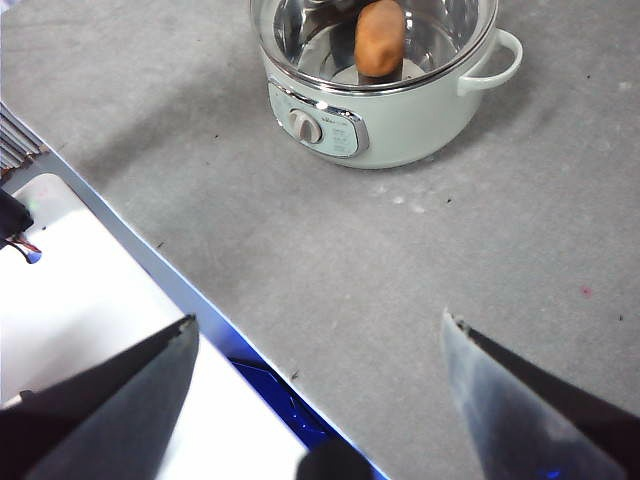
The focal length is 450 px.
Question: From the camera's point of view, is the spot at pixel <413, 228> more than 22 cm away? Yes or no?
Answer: yes

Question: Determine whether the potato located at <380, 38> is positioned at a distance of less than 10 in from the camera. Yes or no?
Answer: no

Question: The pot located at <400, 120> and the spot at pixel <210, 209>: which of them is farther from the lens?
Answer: The spot at pixel <210, 209> is deeper.

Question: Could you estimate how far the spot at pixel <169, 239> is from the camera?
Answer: Roughly 51.6 cm.

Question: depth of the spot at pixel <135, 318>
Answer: I'd say 48.5 cm.

